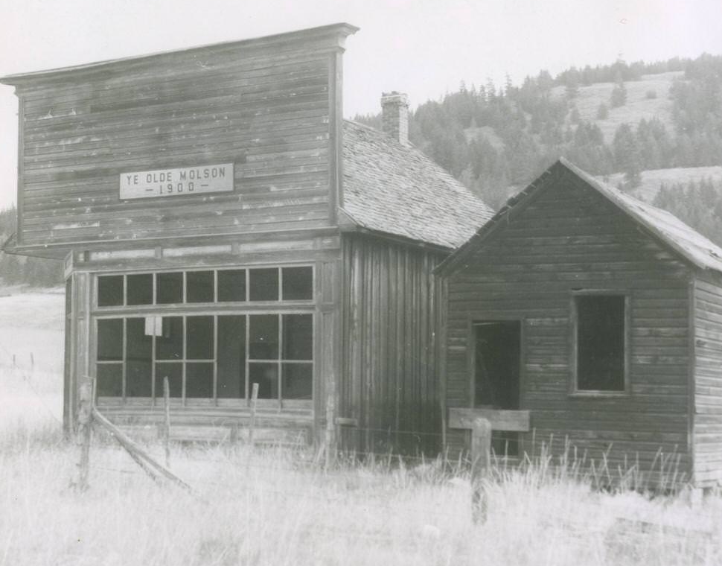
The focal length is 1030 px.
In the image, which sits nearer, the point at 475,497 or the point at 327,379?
the point at 475,497

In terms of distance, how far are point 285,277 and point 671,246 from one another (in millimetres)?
5310

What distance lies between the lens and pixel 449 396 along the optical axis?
13.8m

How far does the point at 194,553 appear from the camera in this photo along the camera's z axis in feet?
31.0

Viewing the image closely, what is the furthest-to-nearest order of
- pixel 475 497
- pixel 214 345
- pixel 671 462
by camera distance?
pixel 214 345, pixel 671 462, pixel 475 497

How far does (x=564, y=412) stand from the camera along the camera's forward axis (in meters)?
12.9

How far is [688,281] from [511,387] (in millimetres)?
4807

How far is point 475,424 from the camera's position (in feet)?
32.0

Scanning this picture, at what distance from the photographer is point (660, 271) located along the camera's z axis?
12410 mm

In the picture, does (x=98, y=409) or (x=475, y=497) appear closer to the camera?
(x=475, y=497)

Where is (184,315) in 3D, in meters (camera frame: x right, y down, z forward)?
(-2.60, 0.48, 15.04)

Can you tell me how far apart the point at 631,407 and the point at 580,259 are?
6.29 feet

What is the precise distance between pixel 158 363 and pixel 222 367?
310cm

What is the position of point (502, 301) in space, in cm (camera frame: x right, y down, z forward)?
(185, 24, 1343)

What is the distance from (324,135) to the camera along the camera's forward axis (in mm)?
13909

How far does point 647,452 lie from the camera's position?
487 inches

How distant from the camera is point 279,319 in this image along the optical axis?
14348 mm

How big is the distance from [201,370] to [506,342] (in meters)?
5.29

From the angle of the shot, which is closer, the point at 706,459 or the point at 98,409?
the point at 706,459

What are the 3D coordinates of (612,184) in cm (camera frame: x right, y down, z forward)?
(394, -155, 1617)

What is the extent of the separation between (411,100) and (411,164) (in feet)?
14.1

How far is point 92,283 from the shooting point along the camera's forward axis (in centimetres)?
1577

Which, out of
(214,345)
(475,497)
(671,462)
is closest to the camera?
(475,497)
